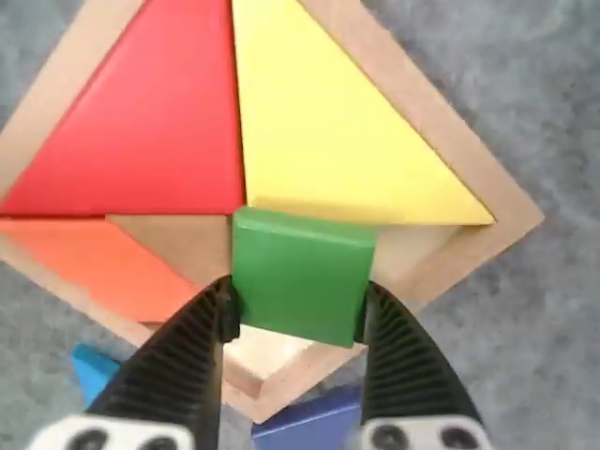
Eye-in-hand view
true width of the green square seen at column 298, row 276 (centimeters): 3.6
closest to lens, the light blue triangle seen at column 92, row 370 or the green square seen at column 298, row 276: green square
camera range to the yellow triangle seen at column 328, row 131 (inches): 4.4
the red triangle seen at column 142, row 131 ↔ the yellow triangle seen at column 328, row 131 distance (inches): 1.9
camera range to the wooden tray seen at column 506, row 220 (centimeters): 12.3
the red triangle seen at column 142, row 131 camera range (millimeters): 111
